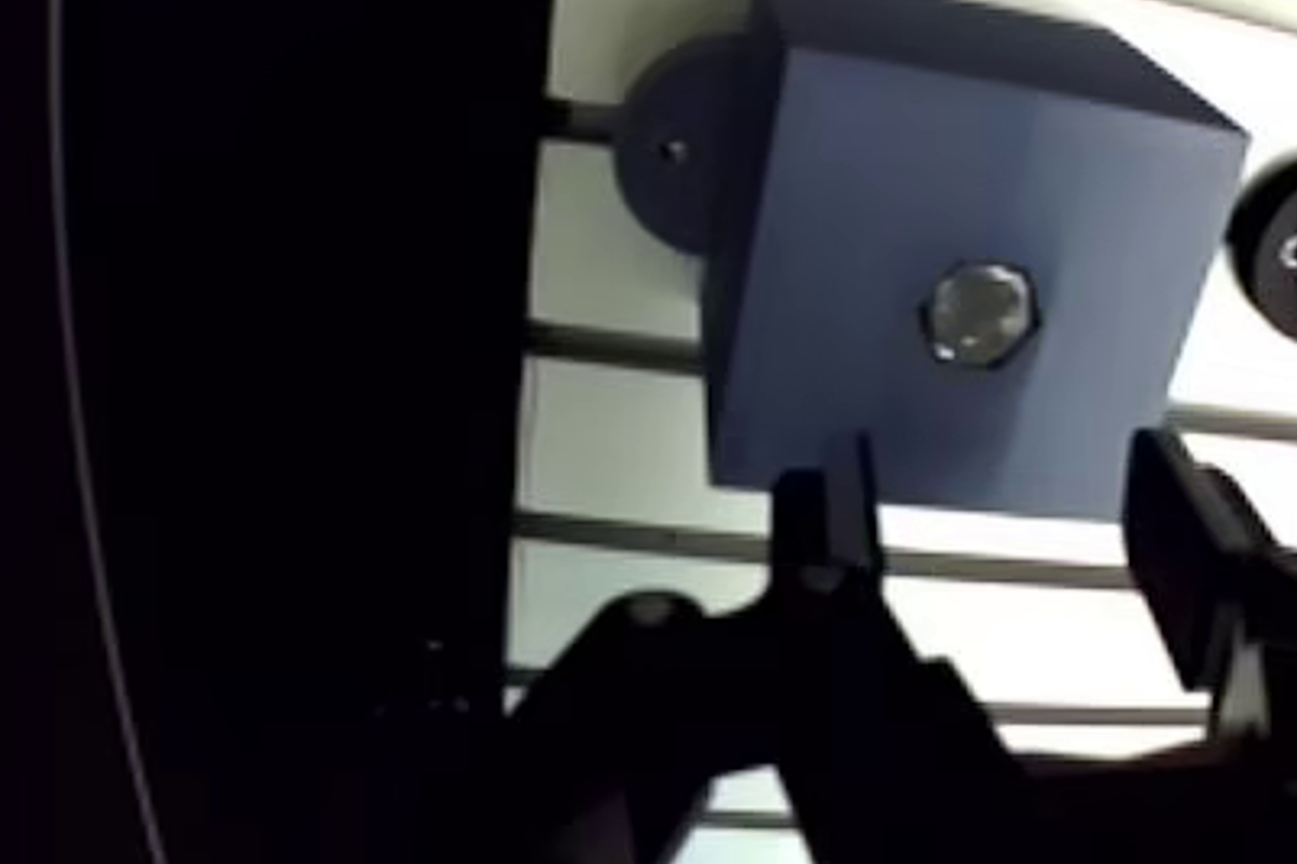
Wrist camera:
Q1. I'm wondering whether the bolt seen at (978,309) is less wide than 3 cm. Yes or no?
A1. yes

Q2. Compute the norm of the vector from the bolt seen at (978,309) to the blue-grey block seen at (962,134). Round it. Tell me briefly.
A2. roughly 3 cm

